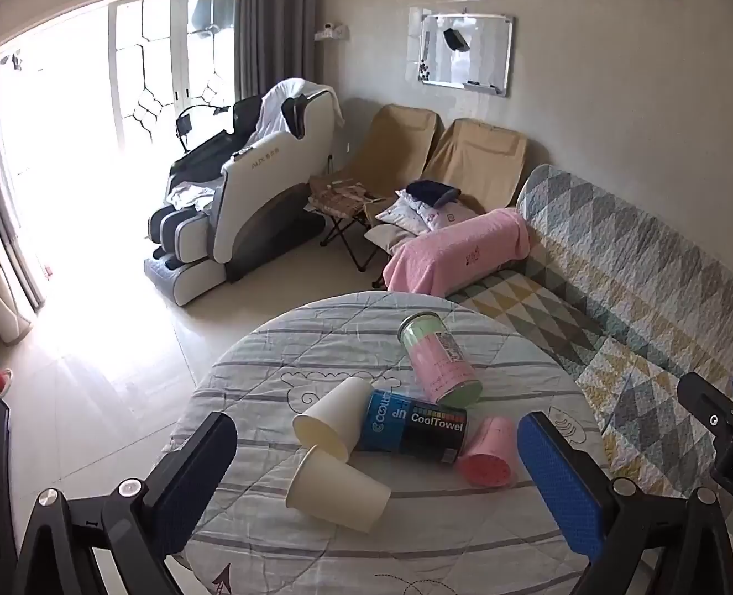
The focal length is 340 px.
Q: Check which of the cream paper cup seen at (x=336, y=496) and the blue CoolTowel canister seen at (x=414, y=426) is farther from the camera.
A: blue CoolTowel canister
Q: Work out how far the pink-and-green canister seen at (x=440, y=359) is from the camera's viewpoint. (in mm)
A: 399
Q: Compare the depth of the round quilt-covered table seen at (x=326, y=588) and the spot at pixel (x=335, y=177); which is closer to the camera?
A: round quilt-covered table seen at (x=326, y=588)
